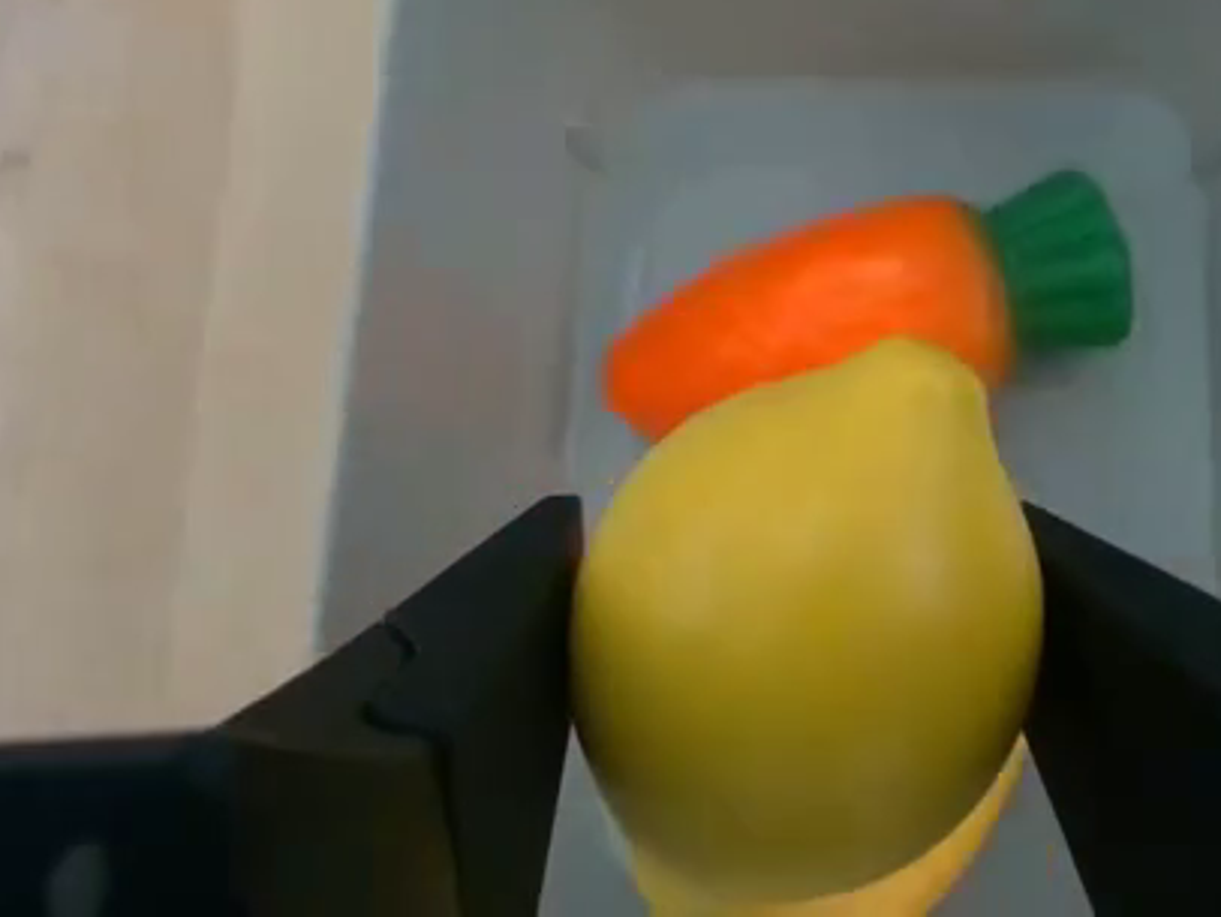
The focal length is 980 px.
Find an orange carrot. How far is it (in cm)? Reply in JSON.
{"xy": [819, 314], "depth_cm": 15.6}
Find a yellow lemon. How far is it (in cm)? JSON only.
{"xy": [807, 623], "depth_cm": 7.6}
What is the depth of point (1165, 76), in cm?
17.7
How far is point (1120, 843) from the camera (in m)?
0.08
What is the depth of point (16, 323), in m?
0.21
